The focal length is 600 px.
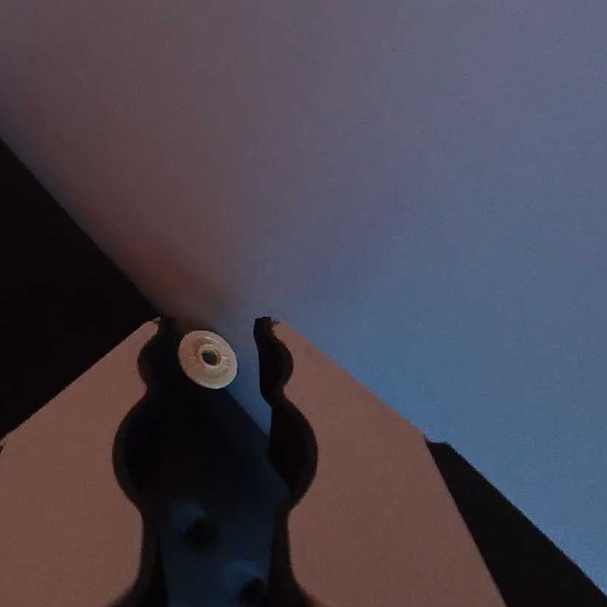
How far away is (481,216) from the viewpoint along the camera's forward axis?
15.8 centimetres

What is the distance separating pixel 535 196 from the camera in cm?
15.6

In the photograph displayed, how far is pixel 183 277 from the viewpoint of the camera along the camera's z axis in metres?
0.169

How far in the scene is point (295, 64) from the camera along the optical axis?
0.527ft

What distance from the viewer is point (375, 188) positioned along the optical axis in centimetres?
16.1

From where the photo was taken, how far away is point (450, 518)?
0.269 ft

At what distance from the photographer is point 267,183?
0.538 feet

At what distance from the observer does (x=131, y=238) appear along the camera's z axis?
17.0 centimetres

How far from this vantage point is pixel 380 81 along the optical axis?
6.24 inches
